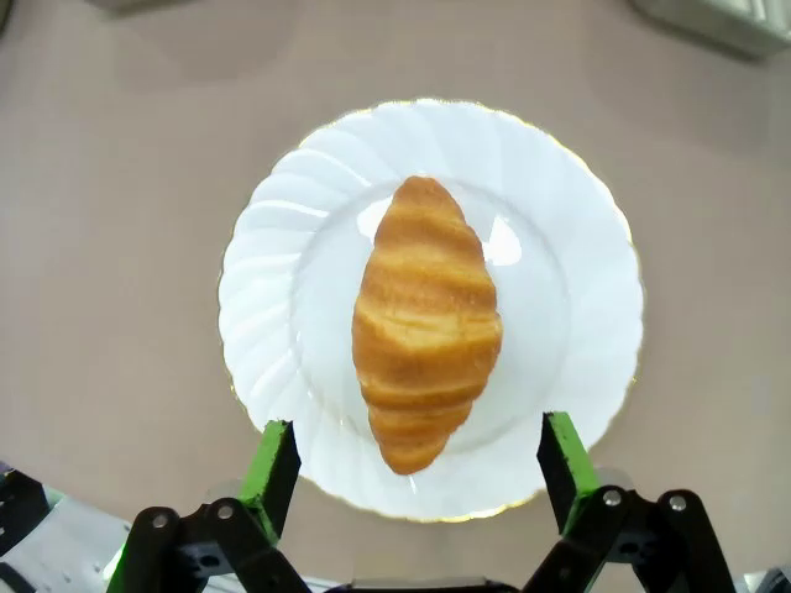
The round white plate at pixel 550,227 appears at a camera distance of 20.7 centimeters.
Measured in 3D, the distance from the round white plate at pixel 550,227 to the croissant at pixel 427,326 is 8.1 centimeters.
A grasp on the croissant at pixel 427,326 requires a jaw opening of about 6.7 centimeters.
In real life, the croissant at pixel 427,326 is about 13.2 centimeters long.
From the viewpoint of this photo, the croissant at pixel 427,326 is 18.6 centimeters away.
